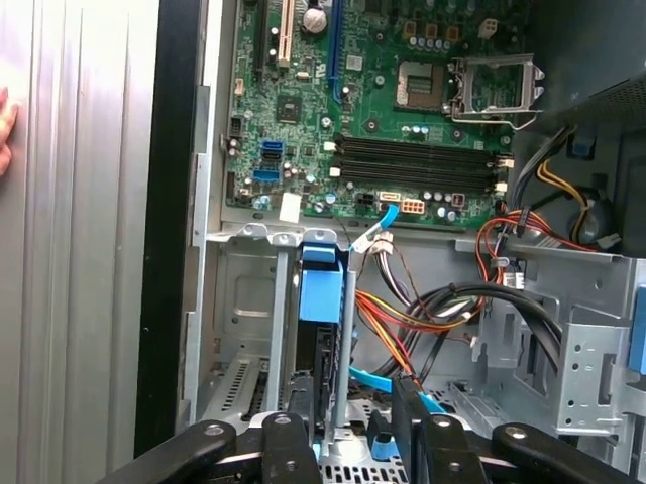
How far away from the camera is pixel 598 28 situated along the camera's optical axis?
0.263 metres

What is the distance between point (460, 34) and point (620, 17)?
0.121m

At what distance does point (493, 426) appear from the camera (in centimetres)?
29.6

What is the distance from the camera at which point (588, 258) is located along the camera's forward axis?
0.236 metres

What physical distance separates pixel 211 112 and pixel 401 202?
0.641 feet

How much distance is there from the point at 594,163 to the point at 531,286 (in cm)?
15.2

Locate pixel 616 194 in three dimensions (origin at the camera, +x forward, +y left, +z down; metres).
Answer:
(0.361, -0.268, -0.048)

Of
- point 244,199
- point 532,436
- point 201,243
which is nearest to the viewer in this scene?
point 532,436

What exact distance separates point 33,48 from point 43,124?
0.210ft

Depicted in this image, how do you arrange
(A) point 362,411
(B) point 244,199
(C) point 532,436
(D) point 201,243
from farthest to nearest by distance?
(B) point 244,199 → (A) point 362,411 → (D) point 201,243 → (C) point 532,436

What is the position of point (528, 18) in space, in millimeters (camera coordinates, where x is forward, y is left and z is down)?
(340, -177, -197)

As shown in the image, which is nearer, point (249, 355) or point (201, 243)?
point (201, 243)

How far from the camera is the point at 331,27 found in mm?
332

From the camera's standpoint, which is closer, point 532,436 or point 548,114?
point 532,436

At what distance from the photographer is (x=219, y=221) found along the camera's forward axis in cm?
33.8

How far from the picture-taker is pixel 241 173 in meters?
0.337

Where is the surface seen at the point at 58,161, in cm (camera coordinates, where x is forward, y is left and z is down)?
(34.6, 23.2, -7.5)

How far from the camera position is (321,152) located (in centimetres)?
34.0

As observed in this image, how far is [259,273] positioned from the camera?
0.360m

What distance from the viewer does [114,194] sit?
351 mm

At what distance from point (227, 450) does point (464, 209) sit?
305 mm

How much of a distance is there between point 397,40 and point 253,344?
29.3cm

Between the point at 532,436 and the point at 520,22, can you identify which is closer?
the point at 532,436
